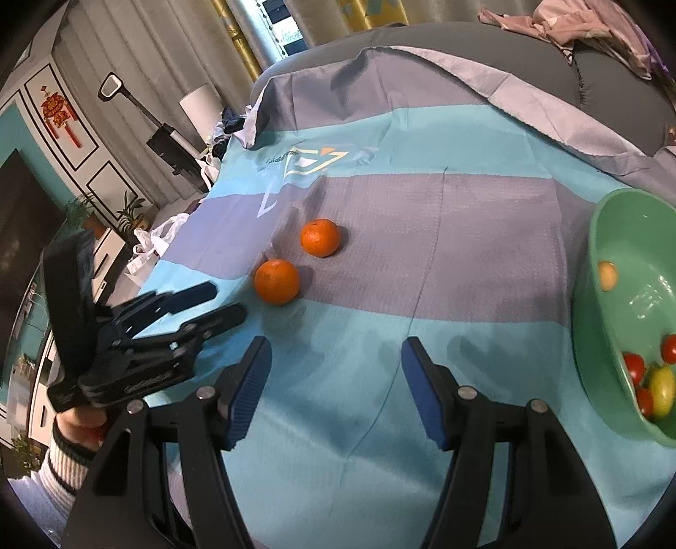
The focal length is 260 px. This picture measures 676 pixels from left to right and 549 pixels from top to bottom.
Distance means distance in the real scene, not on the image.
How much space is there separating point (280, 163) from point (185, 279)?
0.276 m

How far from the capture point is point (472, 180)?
23.4 cm

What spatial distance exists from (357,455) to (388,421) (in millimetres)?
39

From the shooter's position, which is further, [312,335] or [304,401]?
[312,335]

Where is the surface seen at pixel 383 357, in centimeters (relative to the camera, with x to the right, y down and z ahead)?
(3.4, 6.4, 19.5)

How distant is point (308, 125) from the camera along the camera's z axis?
1.712 feet

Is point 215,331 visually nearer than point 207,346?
Yes

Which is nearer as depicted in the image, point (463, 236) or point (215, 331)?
point (215, 331)

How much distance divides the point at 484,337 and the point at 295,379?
154mm

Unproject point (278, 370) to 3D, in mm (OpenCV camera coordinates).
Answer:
(-54, 83, 215)

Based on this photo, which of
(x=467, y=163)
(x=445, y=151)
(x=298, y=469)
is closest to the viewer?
(x=298, y=469)

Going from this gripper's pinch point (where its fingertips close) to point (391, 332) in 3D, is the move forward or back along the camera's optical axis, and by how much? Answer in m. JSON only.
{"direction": "forward", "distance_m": 0.076}

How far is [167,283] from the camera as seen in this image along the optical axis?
14.41 inches

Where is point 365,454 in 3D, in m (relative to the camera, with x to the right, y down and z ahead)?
(0.016, 0.109, 0.132)

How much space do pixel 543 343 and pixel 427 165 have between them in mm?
264

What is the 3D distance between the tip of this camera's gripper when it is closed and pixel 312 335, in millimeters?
105

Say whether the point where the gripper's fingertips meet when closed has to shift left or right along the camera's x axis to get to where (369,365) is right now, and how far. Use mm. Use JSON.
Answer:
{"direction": "right", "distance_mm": 22}

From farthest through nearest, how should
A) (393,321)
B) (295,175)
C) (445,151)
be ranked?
(295,175) → (445,151) → (393,321)

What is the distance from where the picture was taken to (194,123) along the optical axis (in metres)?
0.895

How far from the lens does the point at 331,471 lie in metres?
0.133

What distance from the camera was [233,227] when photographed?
15.15 inches

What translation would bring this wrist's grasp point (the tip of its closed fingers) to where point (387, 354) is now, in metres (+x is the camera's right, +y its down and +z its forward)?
(0.036, 0.025, 0.066)

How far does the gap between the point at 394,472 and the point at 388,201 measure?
10.05 inches

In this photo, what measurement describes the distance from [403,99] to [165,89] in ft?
4.620

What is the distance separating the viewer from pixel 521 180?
20.7 cm

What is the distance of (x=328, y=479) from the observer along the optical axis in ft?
0.434

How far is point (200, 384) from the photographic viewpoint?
0.196 meters
